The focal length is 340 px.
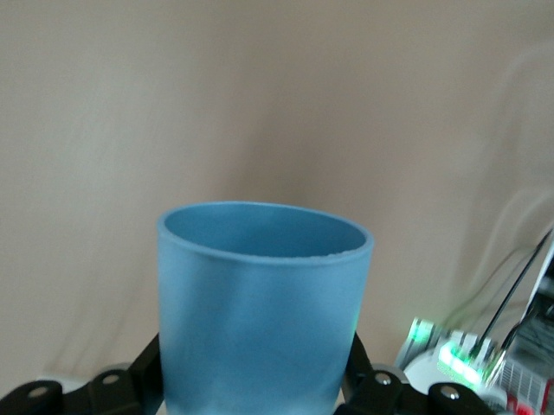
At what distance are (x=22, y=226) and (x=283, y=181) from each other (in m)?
0.32

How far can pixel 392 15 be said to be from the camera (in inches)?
18.48

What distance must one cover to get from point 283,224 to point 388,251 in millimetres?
417

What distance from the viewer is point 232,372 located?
102 millimetres

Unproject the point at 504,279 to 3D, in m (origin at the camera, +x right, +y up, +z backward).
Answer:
(0.418, -0.128, -0.619)

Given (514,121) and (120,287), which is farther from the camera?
(514,121)

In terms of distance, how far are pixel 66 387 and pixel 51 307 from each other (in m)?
0.11

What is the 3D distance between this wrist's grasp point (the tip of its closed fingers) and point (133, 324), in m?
0.34

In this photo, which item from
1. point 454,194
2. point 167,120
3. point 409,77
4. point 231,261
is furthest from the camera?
point 454,194

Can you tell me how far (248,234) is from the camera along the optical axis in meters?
0.16

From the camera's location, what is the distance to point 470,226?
573mm

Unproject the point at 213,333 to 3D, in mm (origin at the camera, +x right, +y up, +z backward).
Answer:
(-20, -36, -99)

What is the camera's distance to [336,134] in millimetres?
476

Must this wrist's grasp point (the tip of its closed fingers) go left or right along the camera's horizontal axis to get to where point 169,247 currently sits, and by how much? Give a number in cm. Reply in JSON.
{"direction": "left", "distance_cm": 2.3}

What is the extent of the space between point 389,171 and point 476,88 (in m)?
0.20

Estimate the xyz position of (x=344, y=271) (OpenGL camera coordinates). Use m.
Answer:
(0.019, -0.018, -0.100)

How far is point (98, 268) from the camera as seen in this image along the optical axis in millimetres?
418

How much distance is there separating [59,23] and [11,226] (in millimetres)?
233

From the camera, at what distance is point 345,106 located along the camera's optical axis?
1.551 feet

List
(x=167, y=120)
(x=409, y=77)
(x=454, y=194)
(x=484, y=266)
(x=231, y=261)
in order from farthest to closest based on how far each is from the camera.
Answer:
(x=484, y=266) > (x=454, y=194) > (x=409, y=77) > (x=167, y=120) > (x=231, y=261)

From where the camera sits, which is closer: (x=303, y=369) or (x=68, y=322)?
(x=303, y=369)

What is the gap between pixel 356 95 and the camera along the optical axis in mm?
474

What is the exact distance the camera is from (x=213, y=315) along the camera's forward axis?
0.319ft

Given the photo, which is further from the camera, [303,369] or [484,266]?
[484,266]

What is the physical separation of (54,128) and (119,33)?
0.13 metres

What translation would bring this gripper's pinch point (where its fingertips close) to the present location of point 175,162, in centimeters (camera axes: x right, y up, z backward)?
(-12.1, 12.3, -25.8)

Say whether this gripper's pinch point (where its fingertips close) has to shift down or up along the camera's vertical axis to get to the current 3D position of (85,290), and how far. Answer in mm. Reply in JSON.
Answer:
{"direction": "down", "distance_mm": 37}
